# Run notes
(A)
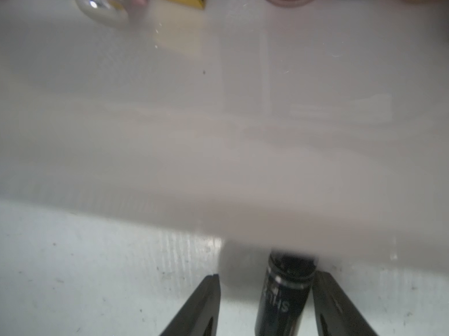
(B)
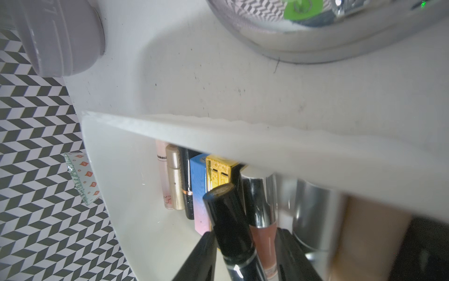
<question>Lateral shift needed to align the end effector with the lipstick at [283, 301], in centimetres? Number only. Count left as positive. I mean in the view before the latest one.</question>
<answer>-0.8</answer>
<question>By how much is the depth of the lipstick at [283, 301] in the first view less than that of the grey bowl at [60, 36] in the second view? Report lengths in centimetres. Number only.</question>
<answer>7.9</answer>
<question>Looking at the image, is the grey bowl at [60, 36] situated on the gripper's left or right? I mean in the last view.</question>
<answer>left</answer>
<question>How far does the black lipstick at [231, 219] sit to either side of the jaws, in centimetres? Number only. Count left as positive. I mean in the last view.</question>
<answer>0.8</answer>
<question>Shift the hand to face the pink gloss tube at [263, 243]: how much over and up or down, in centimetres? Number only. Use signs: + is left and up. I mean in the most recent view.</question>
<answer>[-1.2, -0.5]</answer>
